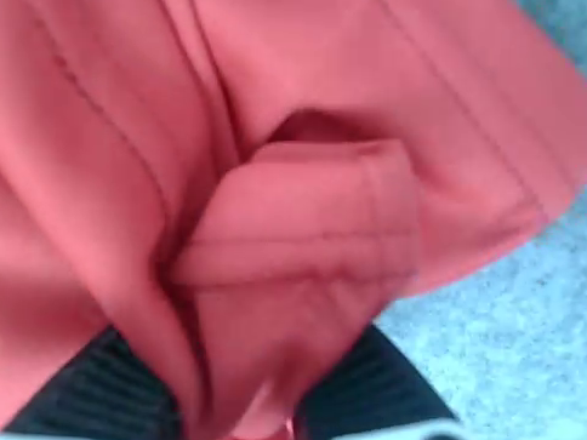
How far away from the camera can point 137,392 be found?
89 mm

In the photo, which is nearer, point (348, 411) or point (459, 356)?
point (348, 411)

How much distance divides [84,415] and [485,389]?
0.096 metres

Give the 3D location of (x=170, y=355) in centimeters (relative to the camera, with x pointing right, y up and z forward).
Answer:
(-2.1, -2.3, 9.5)

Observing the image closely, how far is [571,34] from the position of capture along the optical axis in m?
0.095

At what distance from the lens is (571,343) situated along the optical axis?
13.0cm

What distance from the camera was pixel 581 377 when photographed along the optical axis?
0.135m

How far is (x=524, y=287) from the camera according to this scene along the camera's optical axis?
0.398ft

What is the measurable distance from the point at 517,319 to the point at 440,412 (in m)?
0.049

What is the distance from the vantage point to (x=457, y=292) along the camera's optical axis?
12.3cm

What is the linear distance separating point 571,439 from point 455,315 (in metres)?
0.055

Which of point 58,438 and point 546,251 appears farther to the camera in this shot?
point 546,251

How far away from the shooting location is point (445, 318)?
0.127 metres

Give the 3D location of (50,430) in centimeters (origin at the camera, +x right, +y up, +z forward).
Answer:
(-3.5, -3.0, 7.9)

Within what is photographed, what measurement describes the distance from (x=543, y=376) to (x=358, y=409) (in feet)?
0.227

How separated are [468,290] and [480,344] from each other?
17 mm

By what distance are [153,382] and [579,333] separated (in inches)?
3.72

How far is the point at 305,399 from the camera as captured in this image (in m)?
0.091

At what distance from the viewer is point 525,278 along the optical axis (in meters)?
0.120

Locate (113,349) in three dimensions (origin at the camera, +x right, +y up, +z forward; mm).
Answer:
(-32, -23, 98)
